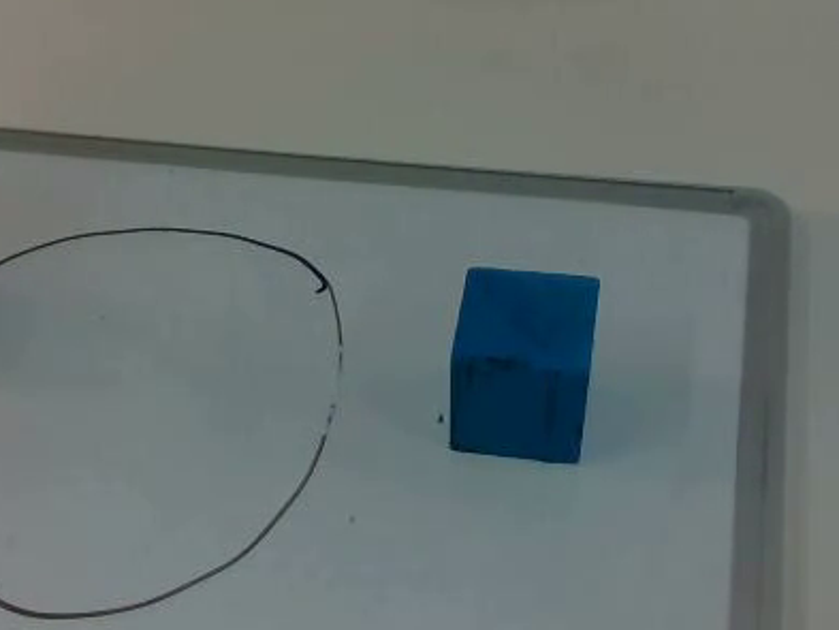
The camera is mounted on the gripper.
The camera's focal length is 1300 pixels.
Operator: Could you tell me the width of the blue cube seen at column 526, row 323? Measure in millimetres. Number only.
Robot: 46
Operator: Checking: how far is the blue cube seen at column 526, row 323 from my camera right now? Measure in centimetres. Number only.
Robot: 45.2
